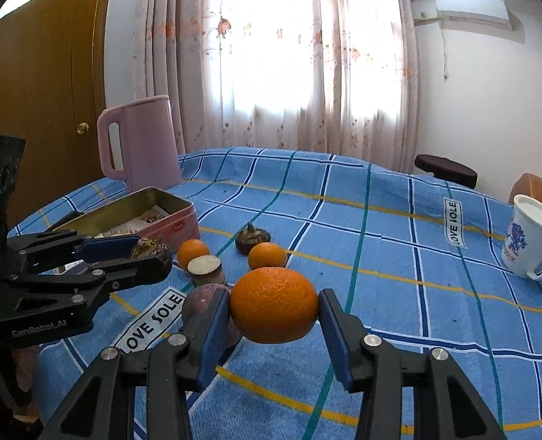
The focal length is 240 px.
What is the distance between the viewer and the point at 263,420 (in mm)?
109

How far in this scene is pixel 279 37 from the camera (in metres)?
1.037

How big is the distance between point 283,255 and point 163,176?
38.1cm

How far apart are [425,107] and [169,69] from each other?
2323 mm

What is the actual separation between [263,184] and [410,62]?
7.630ft

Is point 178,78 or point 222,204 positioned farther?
point 178,78

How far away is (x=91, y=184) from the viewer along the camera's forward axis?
474 millimetres

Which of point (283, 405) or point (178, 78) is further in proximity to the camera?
point (178, 78)

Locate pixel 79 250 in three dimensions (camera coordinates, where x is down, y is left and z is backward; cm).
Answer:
(2.0, 14.5, -13.4)

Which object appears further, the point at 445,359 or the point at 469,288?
the point at 469,288

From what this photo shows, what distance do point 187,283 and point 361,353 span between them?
200mm

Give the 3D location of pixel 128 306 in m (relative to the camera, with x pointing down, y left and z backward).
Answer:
(0.084, 0.142, -0.193)

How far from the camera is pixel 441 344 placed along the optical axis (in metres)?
0.140

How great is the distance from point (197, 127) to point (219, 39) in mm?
486

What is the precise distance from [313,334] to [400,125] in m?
2.262

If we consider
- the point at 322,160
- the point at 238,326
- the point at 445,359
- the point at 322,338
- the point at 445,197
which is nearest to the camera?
the point at 445,359

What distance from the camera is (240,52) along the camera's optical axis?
38.42 inches

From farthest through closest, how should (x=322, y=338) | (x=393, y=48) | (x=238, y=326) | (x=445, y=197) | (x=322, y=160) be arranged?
(x=393, y=48) > (x=322, y=160) > (x=445, y=197) > (x=322, y=338) > (x=238, y=326)

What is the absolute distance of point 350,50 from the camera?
1.292 meters

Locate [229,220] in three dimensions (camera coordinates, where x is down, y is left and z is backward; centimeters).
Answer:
(0.1, 6.1, -34.4)

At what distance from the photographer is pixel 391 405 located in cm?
4.2

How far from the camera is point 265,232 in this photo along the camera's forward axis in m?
0.283

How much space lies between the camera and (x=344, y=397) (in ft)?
0.391
